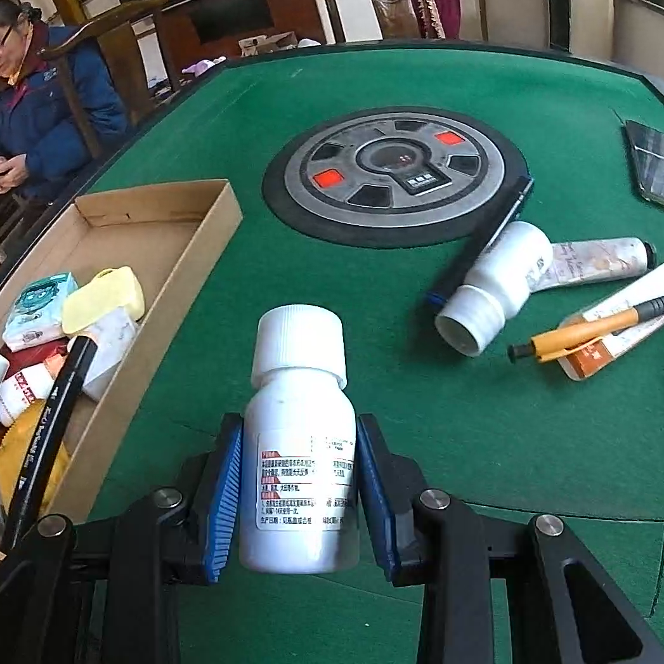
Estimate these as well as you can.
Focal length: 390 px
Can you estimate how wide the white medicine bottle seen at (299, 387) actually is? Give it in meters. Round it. 0.03 meters
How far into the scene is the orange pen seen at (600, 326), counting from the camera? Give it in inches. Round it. 6 inches
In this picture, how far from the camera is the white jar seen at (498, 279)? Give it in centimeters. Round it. 17 centimeters
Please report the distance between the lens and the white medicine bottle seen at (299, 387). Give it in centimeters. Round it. 11 centimeters
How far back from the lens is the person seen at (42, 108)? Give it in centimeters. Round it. 72 centimeters
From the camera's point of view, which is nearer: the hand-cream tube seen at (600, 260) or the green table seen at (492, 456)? the green table
